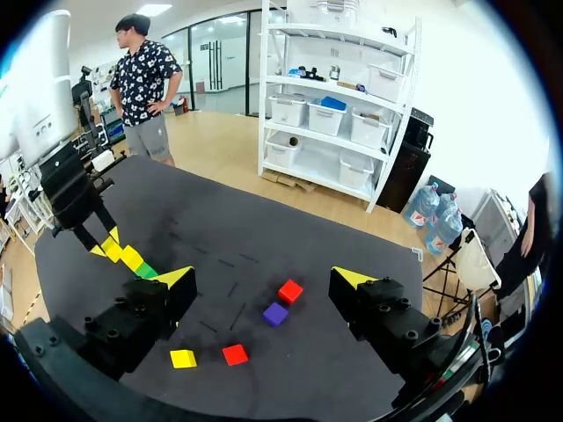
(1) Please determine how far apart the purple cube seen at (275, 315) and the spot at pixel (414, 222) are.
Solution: 1.701 meters
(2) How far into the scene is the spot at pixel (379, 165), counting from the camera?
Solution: 1.452 meters
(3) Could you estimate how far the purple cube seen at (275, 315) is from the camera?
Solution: 0.256 meters
